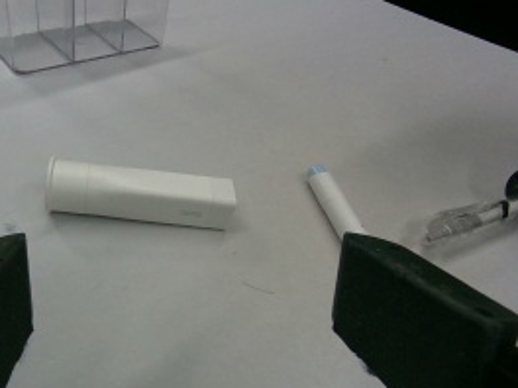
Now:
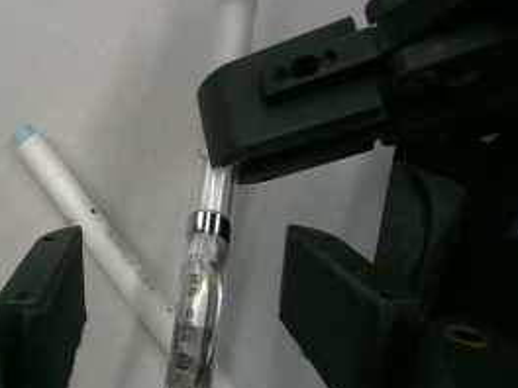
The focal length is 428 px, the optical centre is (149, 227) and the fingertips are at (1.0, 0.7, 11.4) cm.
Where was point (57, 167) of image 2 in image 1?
[339, 192]
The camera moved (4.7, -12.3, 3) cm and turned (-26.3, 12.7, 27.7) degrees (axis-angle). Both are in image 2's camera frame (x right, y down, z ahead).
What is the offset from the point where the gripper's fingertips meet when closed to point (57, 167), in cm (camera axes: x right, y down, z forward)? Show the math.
Same point in image 1: (339, 192)
Lens distortion: small
Corrected for the turn = (339, 192) rotated by (26.3, -12.7, -27.7) degrees = (169, -91)
Shift in y = -91 - 167 = -258 px
Pixels from centre = -91 - 227 = -318 px
Depth = (focal length * move down - pixels from centre * move ahead) / shift = (428 * (-12.3) - (-318) * 3) / (-258) = (-5264.4 - (-954)) / (-258) = -4310.4 / (-258) = 16.7 cm
Right of the camera = (x - centre x) * depth / focal length = (57 - 149) * 16.7 / 428 = -3.6 cm
Down from the camera = (y - centre y) * depth / focal length = (167 - 227) * 16.7 / 428 = -2.3 cm
Offset = (right, down, depth) - fingertips = (-3.6, -2.3, 16.7) - (1.0, 0.7, 11.4) = (-4.6, -3.0, 5.3) cm
Between the fingers? no
